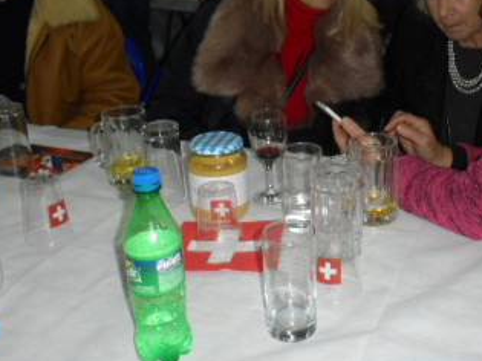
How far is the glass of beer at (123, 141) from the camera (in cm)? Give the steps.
Edges: (122, 106), (121, 186)
True span ≈ 14.4 cm
Span in pixels = sqrt((122 - 121)^2 + (186 - 106)^2) = 80 px
Focal length ≈ 680 px
Distance = focal length * true span / span in pixels = 680 * 14.4 / 80 = 122.4 cm
